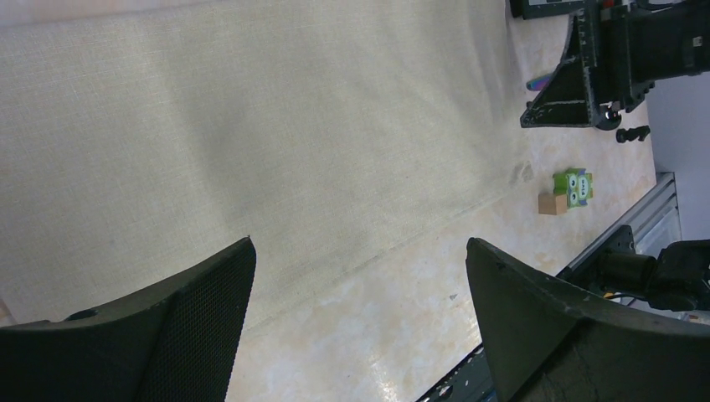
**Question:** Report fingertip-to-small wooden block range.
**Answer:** about 40.5cm

